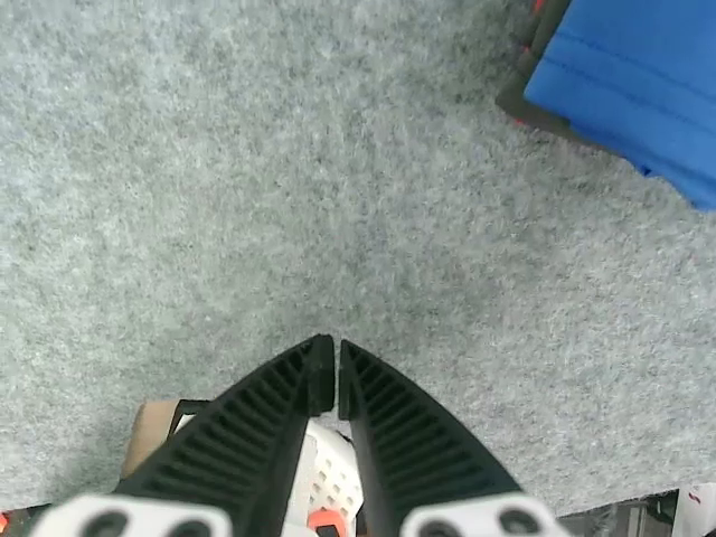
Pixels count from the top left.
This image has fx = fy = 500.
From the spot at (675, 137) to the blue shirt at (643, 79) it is 2cm.
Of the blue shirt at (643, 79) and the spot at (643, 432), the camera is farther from the spot at (643, 432).
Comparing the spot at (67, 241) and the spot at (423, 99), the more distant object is the spot at (67, 241).
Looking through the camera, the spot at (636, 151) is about 15cm away.
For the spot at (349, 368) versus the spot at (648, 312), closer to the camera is the spot at (349, 368).
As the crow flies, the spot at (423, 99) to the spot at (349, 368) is 11cm.
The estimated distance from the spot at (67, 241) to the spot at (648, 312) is 25cm.
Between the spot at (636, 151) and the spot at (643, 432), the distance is 16cm.
